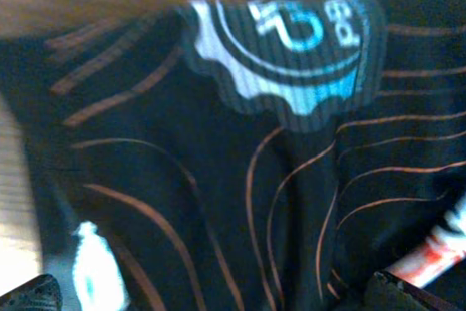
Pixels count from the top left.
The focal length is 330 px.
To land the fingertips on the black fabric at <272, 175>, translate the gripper 1.9 cm right, 2.8 cm up and 1.9 cm forward.
